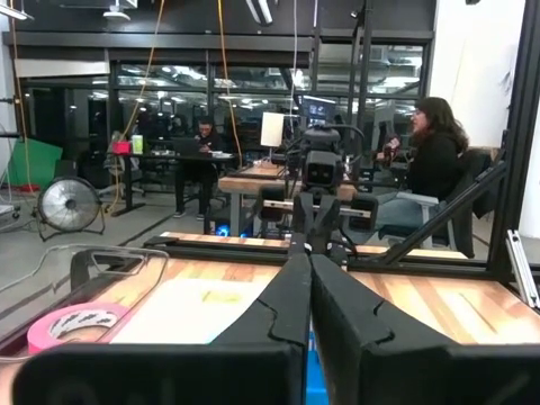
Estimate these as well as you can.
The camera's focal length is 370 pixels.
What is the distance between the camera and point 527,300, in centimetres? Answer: 63.4 centimetres.
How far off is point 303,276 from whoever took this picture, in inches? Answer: 3.4 inches.
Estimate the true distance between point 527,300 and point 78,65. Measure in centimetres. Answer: 527.9 centimetres.
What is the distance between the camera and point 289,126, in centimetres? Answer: 274.9 centimetres.
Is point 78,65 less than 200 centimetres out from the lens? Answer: No.
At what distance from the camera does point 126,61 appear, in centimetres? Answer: 458.3 centimetres.
